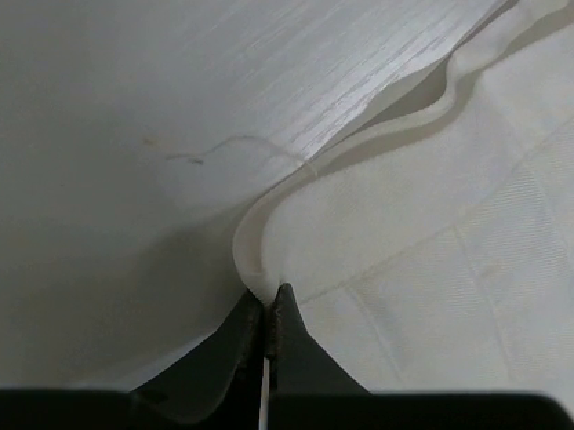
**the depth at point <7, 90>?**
approx. 10.8 cm

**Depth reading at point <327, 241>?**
approx. 15.6 cm

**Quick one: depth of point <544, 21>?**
approx. 17.3 cm

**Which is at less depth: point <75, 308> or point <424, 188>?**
point <75, 308>

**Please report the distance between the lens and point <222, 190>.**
approx. 13.6 cm

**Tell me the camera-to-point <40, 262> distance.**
approx. 12.0 cm

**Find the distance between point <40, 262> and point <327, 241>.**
approx. 7.6 cm

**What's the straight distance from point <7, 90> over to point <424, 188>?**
approx. 11.5 cm

